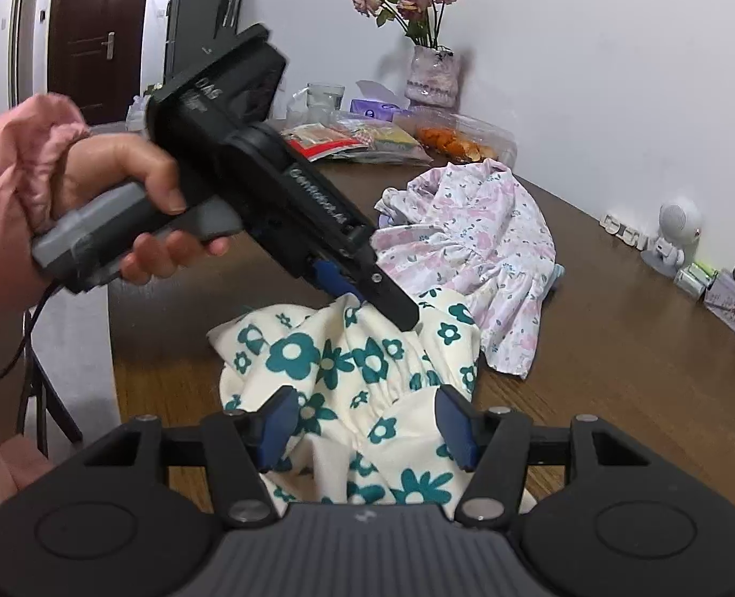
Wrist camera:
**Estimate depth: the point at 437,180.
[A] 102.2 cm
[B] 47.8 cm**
[B]

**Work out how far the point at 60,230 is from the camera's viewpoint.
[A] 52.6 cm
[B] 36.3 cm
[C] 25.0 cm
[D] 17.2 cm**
[D]

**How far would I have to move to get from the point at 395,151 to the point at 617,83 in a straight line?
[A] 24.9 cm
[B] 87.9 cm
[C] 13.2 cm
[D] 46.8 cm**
[D]

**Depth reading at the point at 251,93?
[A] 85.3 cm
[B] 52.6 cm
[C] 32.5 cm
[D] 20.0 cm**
[D]

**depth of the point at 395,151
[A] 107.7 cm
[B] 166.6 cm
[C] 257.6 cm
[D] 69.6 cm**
[D]

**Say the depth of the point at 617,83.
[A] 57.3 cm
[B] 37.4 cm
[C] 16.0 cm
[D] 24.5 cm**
[A]

